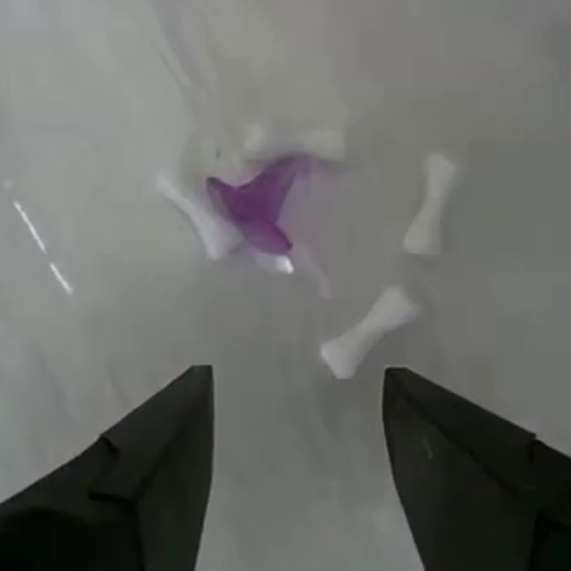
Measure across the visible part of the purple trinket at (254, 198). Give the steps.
Physical span: about 1.8 cm
Opposite edges: (209, 189), (284, 204)
Span in pixels = sqrt((284 - 209)^2 + (204 - 189)^2) = 76 px
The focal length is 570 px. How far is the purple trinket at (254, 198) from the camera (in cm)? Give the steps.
Distance = focal length * physical span / span in pixels = 570 * 1.8 / 76 = 13.5 cm
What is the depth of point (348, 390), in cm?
13.4
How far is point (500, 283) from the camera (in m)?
0.135
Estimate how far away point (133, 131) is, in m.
0.136
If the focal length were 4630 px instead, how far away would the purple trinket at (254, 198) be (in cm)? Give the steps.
Distance = focal length * physical span / span in pixels = 4630 * 1.8 / 76 = 109.7 cm
